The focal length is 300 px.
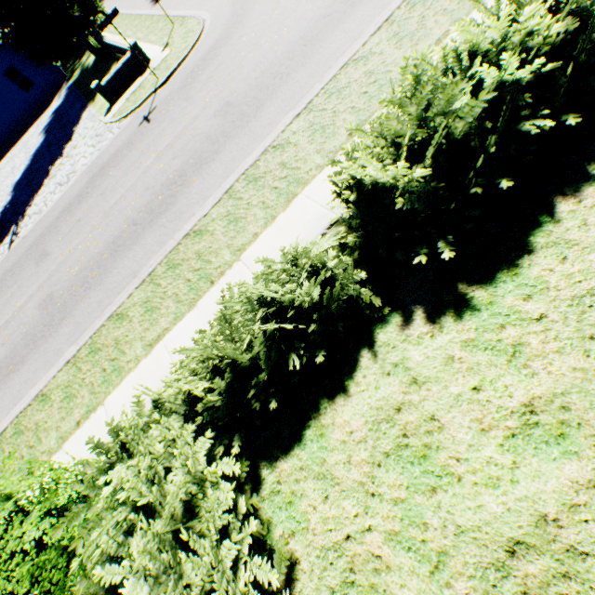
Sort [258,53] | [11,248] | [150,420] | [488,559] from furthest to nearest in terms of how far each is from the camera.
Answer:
[11,248], [258,53], [150,420], [488,559]

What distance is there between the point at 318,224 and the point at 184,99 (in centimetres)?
913

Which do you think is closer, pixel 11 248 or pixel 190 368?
pixel 190 368

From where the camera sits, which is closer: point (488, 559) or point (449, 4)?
point (488, 559)

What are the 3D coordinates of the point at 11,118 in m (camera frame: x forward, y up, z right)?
(22.94, 13.80, -22.04)

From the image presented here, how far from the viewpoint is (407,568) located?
3.04 m

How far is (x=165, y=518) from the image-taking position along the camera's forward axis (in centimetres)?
336

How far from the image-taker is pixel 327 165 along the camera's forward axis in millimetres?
4508

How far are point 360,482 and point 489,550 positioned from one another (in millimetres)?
1306

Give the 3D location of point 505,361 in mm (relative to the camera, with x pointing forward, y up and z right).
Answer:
(3354, -718, 2342)

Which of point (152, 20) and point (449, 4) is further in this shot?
point (152, 20)

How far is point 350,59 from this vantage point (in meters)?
6.85

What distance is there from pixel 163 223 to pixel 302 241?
15.2ft

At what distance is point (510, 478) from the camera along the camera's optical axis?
9.70 ft

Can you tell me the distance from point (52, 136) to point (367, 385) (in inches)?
927

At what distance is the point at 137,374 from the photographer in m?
5.91

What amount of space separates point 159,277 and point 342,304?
15.7 ft

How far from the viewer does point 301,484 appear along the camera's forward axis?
12.5ft

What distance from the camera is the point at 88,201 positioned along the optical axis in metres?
11.0

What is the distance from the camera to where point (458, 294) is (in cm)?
386

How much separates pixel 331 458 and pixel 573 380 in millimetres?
2764

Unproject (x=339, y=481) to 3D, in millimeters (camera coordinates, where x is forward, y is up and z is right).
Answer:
(3629, -2240, 516)

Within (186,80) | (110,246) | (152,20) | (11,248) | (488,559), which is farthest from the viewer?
(152,20)
